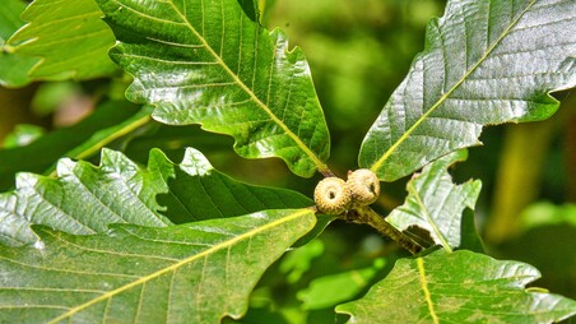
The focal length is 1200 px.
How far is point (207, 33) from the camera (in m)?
0.378
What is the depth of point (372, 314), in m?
0.349
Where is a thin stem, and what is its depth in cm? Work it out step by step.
Location: (381, 227)
Edge pixels: (351, 209), (421, 249)
Apparent size = √((421 − 351)² + (249 − 209)²) = 81 px
Real size ≈ 2.6 cm
Depth = focal length × real size ÷ apparent size = 1200 × 2.6 ÷ 81 = 38.5 cm
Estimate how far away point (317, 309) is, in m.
0.498
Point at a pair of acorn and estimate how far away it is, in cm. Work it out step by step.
Location: (347, 191)
Edge pixels: (315, 200), (379, 183)
Apparent size = √((379 − 315)² + (200 − 183)²) = 66 px
Real size ≈ 2.0 cm
Depth = focal length × real size ÷ apparent size = 1200 × 2.0 ÷ 66 = 36.4 cm
